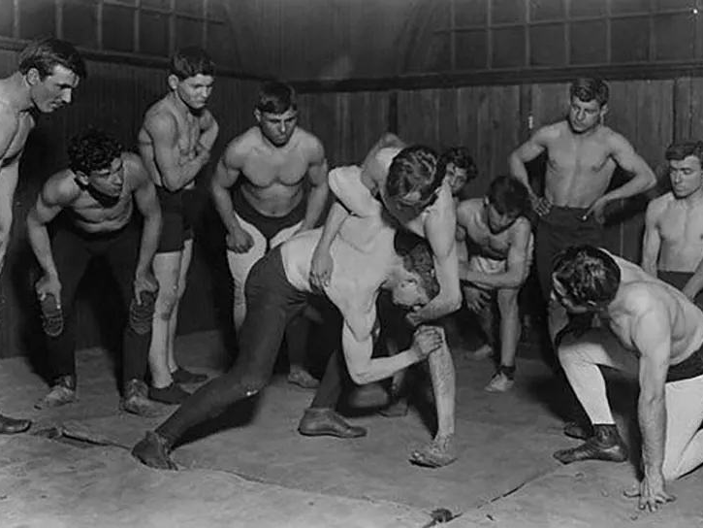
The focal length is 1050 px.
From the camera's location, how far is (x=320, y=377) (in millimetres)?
5685

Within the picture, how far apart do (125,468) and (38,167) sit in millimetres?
2519

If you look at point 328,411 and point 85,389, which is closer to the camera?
point 328,411

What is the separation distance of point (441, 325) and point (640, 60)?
277 cm

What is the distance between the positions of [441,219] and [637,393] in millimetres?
1878

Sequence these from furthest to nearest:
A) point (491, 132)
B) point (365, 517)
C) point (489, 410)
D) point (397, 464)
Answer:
point (491, 132) → point (489, 410) → point (397, 464) → point (365, 517)

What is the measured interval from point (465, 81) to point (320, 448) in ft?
10.6

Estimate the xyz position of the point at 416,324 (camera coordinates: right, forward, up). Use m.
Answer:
(0.25, 4.07, -0.23)

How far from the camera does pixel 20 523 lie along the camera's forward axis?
3.40m

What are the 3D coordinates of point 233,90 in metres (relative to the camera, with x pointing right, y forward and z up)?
(-0.81, 7.25, 1.19)

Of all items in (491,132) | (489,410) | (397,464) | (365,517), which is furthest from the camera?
(491,132)

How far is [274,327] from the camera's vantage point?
403 cm

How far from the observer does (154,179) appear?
199 inches

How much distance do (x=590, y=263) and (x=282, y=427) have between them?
1769mm

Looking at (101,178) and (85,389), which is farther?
(85,389)

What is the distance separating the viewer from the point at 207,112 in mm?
5240

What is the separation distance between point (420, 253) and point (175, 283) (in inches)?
59.8

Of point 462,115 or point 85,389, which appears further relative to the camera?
point 462,115

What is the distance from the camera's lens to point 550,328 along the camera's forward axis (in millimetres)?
5262

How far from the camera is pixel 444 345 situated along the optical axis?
158 inches

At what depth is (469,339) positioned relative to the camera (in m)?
6.69

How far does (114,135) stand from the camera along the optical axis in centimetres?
637

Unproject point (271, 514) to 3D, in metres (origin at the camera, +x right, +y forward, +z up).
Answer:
(-0.26, 3.49, -0.83)
